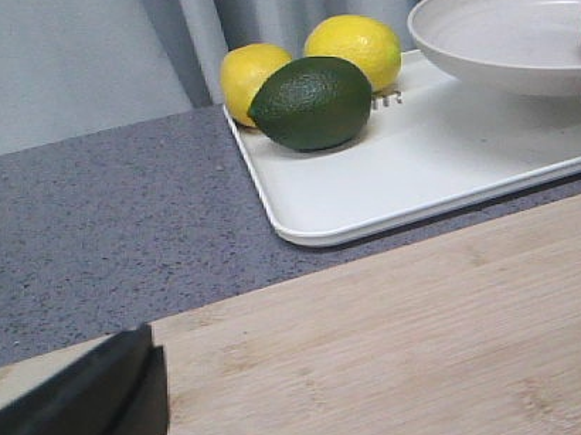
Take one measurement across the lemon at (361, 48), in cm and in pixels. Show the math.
Real span: about 7.3 cm
Opposite edges: (319, 25), (399, 68)
Apparent span = sqrt((399 - 319)^2 + (68 - 25)^2) = 91 px
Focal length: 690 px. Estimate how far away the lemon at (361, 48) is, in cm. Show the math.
Distance = focal length * real span / apparent span = 690 * 7.3 / 91 = 55.4 cm
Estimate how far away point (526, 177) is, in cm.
41.0
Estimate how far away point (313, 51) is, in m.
0.561
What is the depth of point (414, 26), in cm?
46.9
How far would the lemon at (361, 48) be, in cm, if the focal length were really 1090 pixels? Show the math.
Distance = focal length * real span / apparent span = 1090 * 7.3 / 91 = 87.4 cm
